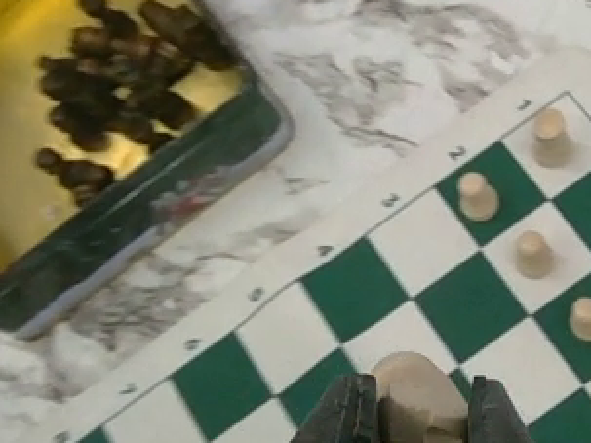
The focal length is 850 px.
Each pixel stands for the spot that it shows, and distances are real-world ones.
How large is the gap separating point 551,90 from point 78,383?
10.08 inches

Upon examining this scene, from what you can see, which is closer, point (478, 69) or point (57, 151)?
point (478, 69)

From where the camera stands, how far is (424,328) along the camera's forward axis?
0.361m

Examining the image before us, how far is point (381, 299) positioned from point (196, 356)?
0.089 meters

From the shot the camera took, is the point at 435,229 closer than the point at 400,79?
Yes

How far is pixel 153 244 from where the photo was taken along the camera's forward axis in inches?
16.49

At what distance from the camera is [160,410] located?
39.3cm

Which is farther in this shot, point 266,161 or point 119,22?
point 119,22

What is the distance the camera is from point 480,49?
39.7cm

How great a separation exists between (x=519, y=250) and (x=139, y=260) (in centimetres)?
18.2

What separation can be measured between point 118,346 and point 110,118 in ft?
0.366

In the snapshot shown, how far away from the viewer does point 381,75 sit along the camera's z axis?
0.410 m

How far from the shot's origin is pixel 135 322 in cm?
41.3

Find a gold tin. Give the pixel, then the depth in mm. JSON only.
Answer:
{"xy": [135, 235], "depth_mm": 406}

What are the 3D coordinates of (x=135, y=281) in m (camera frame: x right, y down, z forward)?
(-0.073, 0.029, 0.420)

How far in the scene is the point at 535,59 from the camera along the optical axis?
385 millimetres

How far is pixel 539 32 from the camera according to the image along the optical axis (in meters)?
0.389

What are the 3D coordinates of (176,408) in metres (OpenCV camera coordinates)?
(-0.052, 0.084, 0.390)
